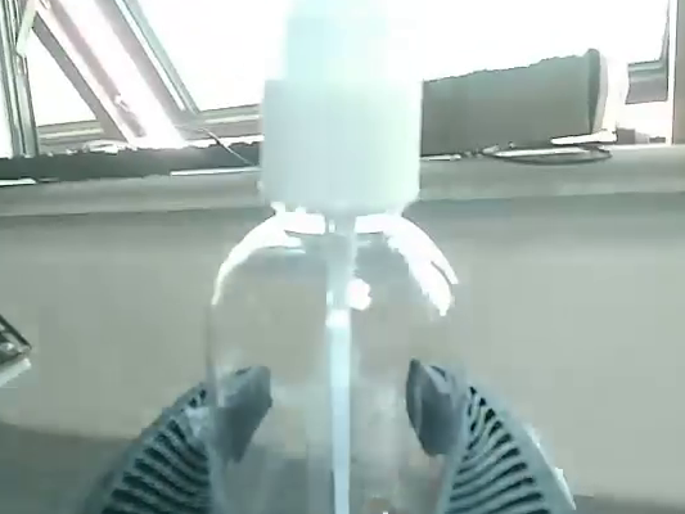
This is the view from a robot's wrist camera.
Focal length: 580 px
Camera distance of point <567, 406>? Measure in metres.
0.441 metres
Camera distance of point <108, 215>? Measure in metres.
0.567 metres
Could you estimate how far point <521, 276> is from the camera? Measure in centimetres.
44.0 centimetres
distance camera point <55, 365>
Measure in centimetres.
62.2 centimetres
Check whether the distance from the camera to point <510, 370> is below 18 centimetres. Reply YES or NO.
NO
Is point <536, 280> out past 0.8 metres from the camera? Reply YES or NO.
NO
